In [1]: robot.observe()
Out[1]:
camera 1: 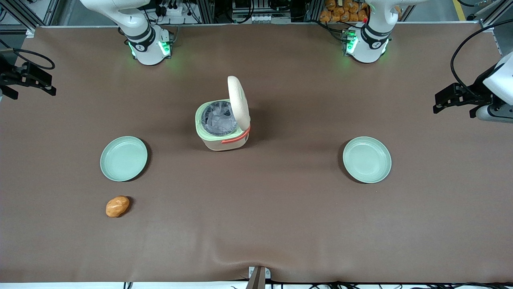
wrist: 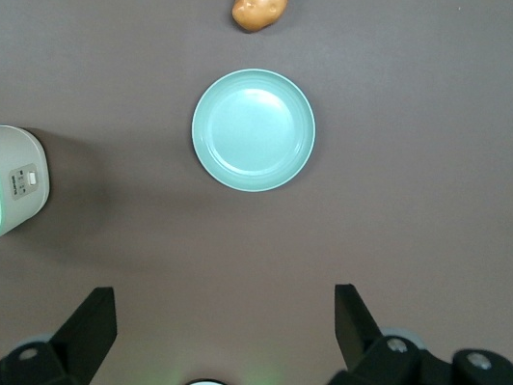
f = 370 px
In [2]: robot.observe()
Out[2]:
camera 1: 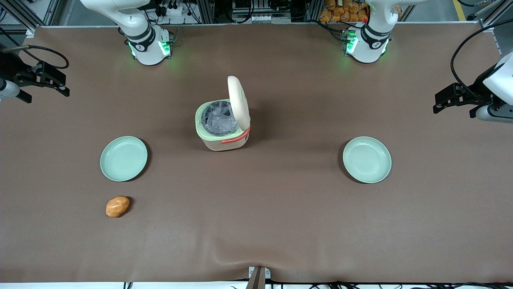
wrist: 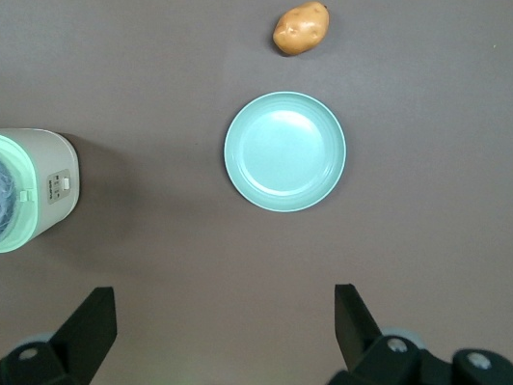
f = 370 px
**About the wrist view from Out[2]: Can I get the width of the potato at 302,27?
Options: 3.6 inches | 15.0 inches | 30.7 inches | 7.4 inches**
3.6 inches

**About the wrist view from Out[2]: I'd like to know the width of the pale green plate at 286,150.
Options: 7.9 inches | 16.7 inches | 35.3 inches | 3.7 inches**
7.9 inches

